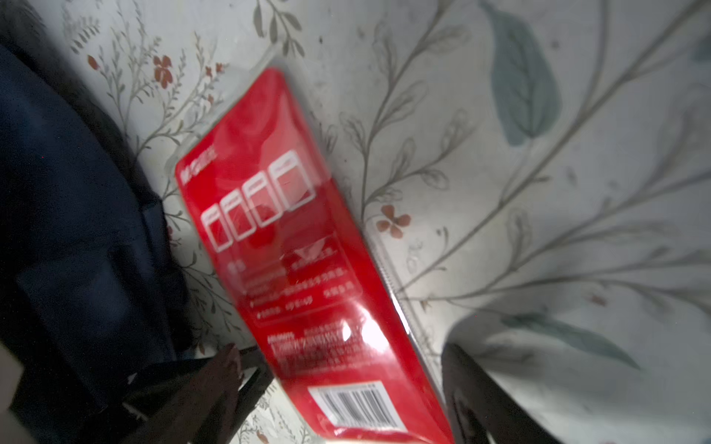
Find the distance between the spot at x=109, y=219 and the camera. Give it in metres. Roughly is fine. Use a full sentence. The spot at x=109, y=219 has a depth from the camera of 0.14 m.
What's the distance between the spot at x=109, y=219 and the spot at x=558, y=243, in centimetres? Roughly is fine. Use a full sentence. The vector from the spot at x=109, y=219 to the spot at x=558, y=243 has a length of 20 cm.
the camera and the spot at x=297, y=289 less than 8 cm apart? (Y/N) N
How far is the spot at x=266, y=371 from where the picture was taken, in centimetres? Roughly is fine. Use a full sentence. The estimated depth of the spot at x=266, y=371 from the camera is 14 cm.
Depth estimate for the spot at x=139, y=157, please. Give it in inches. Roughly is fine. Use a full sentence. The range from the camera to the spot at x=139, y=157 is 6 in.
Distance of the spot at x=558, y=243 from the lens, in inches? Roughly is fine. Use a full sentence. Looking through the camera, the spot at x=558, y=243 is about 3 in away.
